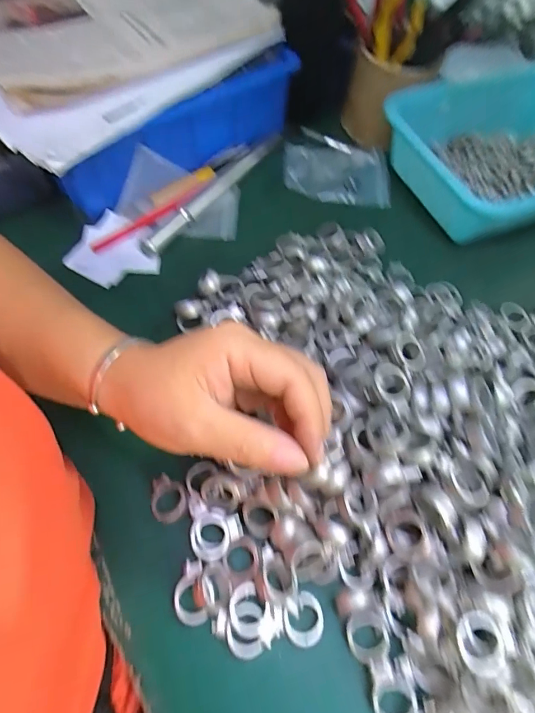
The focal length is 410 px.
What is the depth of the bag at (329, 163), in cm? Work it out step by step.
Opposite edges: (283, 155), (389, 190)
True span parallel to the image plane ≈ 13.0 cm
Apparent span = √((389 - 283)² + (190 - 155)²) = 112 px
Distance from the camera = focal length × true span / apparent span = 410 × 13.0 / 112 = 47.6 cm
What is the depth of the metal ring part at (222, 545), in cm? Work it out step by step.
Opposite edges: (189, 534), (243, 533)
True span parallel to the image plane ≈ 3.6 cm
Apparent span = √((243 - 189)² + (534 - 533)²) = 54 px
Distance from the camera = focal length × true span / apparent span = 410 × 3.6 / 54 = 27.3 cm
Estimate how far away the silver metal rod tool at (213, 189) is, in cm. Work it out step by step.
Opposite edges: (145, 254), (277, 135)
True span parallel to the image plane ≈ 19.5 cm
Apparent span = √((277 - 145)² + (254 - 135)²) = 178 px
Distance from the camera = focal length × true span / apparent span = 410 × 19.5 / 178 = 44.9 cm
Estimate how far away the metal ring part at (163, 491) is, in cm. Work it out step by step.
Opposite edges: (166, 475), (166, 524)
True span parallel to the image plane ≈ 3.5 cm
Apparent span = 524 - 475 = 49 px
Distance from the camera = focal length × true span / apparent span = 410 × 3.5 / 49 = 29.3 cm
